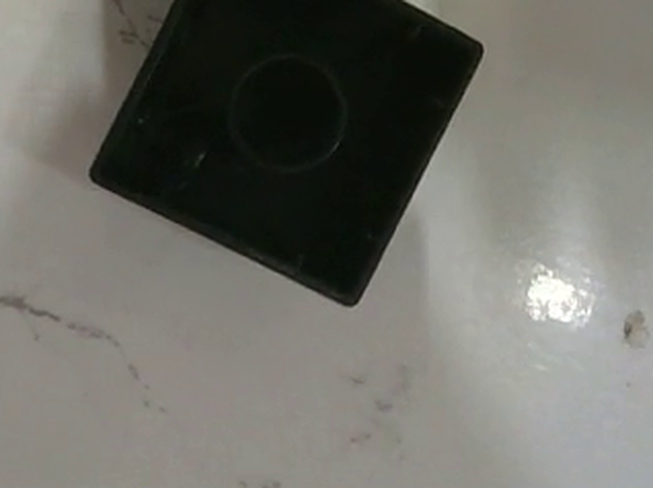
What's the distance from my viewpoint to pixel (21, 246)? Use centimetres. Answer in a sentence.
The distance from the camera to pixel (21, 246) comes out to 10.2 cm.
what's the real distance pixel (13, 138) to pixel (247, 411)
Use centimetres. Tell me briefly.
The distance of pixel (13, 138) from pixel (247, 411) is about 4.8 cm.
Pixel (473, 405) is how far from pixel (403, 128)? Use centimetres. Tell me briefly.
The distance of pixel (403, 128) from pixel (473, 405) is about 4.9 cm.
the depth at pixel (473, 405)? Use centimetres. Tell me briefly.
The distance between the lens and pixel (473, 405) is 11.7 cm.
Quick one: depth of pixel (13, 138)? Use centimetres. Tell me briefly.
The camera is separated from pixel (13, 138) by 10.0 cm.
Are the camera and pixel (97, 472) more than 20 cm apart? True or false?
false
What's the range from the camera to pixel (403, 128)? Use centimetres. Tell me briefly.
Along the camera's viewing axis, pixel (403, 128) is 8.5 cm out.
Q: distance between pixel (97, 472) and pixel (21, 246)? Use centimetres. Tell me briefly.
Between pixel (97, 472) and pixel (21, 246), the distance is 3.2 cm.
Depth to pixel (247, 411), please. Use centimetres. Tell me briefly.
The depth of pixel (247, 411) is 11.1 cm.
